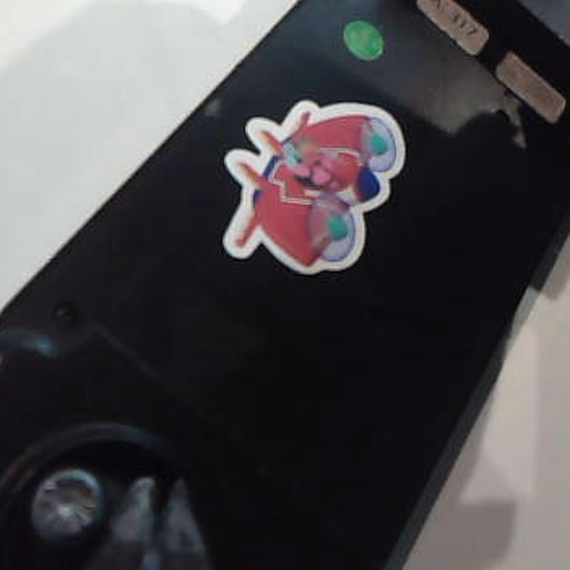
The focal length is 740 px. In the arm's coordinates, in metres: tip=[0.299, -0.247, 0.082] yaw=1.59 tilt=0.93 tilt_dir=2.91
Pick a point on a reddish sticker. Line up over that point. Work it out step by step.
Reddish sticker: at (322, 169)
Where the gripper would land: (89, 515)
Offset right in the picture ≈ 0.036 m
Offset up in the picture ≈ 0.066 m
Picture right, in the arm's axes = (cos(yaw), sin(yaw)) = (cos(1.59), sin(1.59)) = (-0.019, 1.000)
Picture up, in the arm's axes = (-sin(yaw), cos(yaw)) = (-1.000, -0.019)
Move = offset right × picture right + offset up × picture up = 0.036 × (-0.019, 1.000) + 0.066 × (-1.000, -0.019) = (-0.067, 0.035) m
Goal = tip + move = (0.299, -0.247) + (-0.067, 0.035) = (0.232, -0.212) m
Length of the move = √((-0.067)² + 0.035²) = 0.076 m
Lined up before moving (within 0.02 m)? 0.076 ≥ 0.02, so no
